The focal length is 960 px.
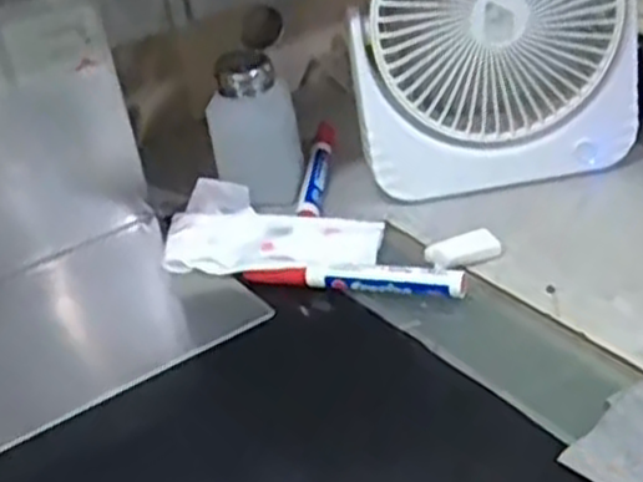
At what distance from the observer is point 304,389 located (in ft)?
1.758

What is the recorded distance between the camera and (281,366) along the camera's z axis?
1.825 feet

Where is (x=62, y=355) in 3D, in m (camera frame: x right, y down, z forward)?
(-0.185, 0.083, 0.708)

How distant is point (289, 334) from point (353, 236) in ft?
0.302

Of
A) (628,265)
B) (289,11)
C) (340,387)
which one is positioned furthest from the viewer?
(289,11)

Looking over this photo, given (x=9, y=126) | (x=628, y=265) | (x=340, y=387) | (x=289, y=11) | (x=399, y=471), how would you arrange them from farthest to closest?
(x=289, y=11) > (x=9, y=126) > (x=628, y=265) > (x=340, y=387) > (x=399, y=471)

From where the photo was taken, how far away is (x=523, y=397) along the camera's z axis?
0.495 m

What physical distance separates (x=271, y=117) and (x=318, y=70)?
0.819 feet

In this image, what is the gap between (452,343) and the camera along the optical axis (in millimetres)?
544

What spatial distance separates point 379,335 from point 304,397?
0.208ft

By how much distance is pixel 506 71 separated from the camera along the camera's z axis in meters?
0.654

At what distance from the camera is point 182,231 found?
0.665 metres

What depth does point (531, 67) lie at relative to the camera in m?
0.646

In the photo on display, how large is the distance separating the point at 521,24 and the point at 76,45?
0.287m

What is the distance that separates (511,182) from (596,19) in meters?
0.127

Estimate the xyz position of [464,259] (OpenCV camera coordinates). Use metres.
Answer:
(0.092, 0.012, 0.613)

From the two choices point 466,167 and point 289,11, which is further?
point 289,11

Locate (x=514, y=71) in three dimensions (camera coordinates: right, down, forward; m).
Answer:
(0.132, -0.117, 0.653)

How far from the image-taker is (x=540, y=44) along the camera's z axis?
25.10 inches

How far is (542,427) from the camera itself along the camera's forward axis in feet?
1.566

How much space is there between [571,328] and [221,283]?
8.92 inches

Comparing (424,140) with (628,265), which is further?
(424,140)

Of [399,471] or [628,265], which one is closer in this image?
[399,471]
